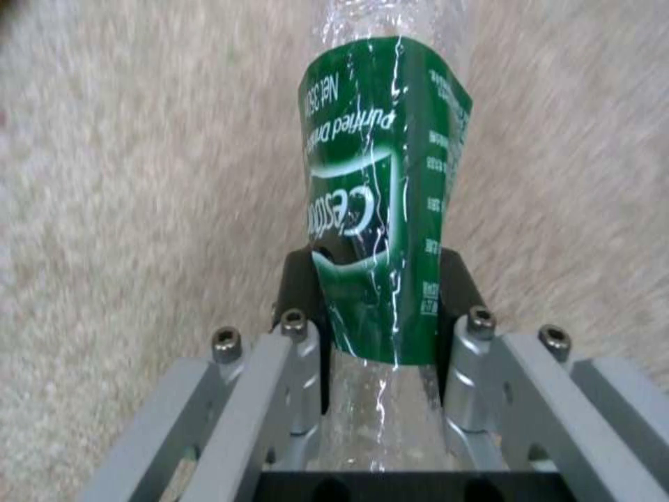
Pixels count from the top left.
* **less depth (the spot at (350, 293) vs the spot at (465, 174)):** spot at (350, 293)
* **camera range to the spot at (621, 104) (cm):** 18
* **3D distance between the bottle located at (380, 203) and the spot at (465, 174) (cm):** 9
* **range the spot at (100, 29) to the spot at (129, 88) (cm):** 3
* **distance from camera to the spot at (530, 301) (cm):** 16
